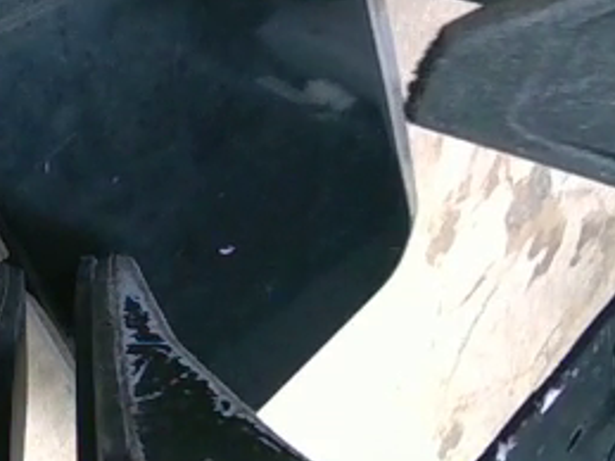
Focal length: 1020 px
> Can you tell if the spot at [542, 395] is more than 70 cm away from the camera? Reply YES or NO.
NO.
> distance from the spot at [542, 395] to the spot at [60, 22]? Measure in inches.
11.2 in.
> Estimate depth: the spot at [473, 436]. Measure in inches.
13.4 in.
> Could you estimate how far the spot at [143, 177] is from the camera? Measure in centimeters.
14.6 cm.
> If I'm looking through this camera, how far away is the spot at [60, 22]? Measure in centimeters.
12.4 cm.
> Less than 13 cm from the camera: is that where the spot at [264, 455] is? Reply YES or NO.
YES.
